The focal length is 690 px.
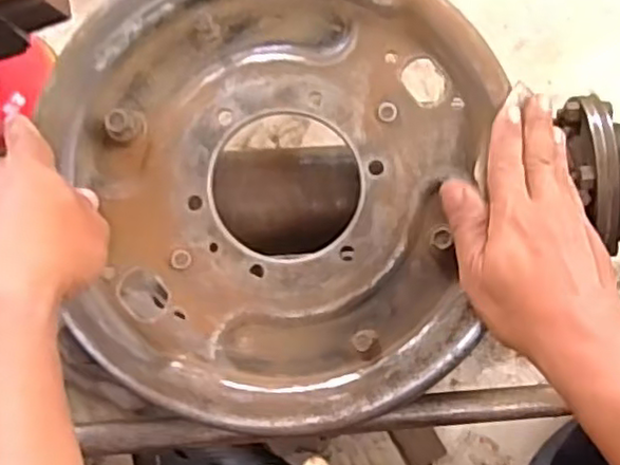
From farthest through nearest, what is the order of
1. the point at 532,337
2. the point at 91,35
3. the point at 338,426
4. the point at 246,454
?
the point at 246,454 → the point at 91,35 → the point at 338,426 → the point at 532,337

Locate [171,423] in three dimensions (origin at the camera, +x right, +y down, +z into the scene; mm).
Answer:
(-82, 119, 446)

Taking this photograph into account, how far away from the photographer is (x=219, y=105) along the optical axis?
463 millimetres

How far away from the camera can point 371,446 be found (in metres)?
0.750

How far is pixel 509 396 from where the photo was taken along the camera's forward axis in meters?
0.420

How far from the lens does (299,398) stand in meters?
0.420

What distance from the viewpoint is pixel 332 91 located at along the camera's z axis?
1.488 feet

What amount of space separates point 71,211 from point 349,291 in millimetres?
157

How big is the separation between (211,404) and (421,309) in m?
0.140

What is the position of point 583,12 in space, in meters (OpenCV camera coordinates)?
(0.332, -0.268, 0.817)

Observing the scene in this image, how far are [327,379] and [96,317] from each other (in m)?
0.143

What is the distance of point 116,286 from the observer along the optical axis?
45.8 centimetres

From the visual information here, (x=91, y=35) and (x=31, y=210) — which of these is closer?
(x=31, y=210)

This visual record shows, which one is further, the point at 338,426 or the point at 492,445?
the point at 492,445

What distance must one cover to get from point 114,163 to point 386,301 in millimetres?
188

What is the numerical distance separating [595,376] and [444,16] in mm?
239

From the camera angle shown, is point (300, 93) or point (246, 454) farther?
point (246, 454)

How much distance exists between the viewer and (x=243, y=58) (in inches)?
18.46

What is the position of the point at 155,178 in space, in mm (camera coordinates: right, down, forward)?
(-91, -31, 467)

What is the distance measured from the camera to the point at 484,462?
0.728 metres

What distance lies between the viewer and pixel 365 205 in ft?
1.449

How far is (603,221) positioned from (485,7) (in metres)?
0.490

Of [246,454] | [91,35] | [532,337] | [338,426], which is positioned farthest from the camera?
[246,454]
